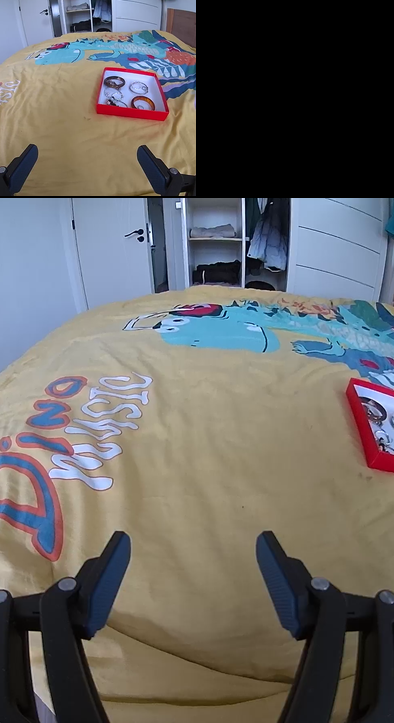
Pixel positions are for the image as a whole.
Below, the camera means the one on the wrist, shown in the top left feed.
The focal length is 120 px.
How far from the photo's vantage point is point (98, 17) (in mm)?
1372

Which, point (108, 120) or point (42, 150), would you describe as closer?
point (42, 150)

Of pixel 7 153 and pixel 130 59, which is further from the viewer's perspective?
pixel 130 59

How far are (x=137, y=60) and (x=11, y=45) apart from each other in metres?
2.29

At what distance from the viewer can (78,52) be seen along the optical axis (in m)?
0.70

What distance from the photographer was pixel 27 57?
760mm

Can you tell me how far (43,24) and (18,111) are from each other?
1.95 metres

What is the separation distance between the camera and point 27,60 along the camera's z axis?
68.1 centimetres

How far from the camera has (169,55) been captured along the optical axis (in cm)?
64.4

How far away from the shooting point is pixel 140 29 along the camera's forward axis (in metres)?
1.42

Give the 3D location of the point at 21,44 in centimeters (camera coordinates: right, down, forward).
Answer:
(-160.0, -122.6, 191.9)

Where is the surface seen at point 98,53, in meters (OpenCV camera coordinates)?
(0.009, -0.269, 0.662)

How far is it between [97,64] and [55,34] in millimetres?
1710

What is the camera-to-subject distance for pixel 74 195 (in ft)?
0.51

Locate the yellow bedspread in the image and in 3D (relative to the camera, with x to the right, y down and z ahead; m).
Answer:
[66,126], at (-0.080, 0.072, 0.280)

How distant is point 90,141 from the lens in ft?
0.82

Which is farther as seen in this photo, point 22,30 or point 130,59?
point 22,30

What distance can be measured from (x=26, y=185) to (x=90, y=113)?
0.24 meters
